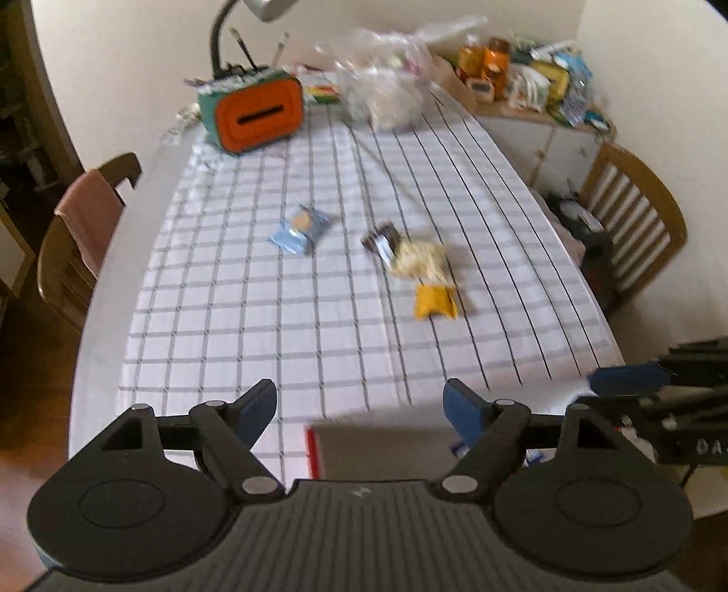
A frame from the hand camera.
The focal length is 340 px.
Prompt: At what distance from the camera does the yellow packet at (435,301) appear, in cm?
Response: I'd say 41.5 centimetres.

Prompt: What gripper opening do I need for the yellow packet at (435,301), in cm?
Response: About 5.1 centimetres, judging by the image.

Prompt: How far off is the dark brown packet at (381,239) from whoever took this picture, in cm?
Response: 45.2 centimetres from the camera.

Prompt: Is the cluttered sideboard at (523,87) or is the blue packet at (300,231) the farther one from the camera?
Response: The more distant is the cluttered sideboard.

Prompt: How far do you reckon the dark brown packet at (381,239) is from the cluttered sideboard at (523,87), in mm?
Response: About 726 millimetres apart.

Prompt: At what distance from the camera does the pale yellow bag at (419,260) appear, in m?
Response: 0.426 metres, roughly.

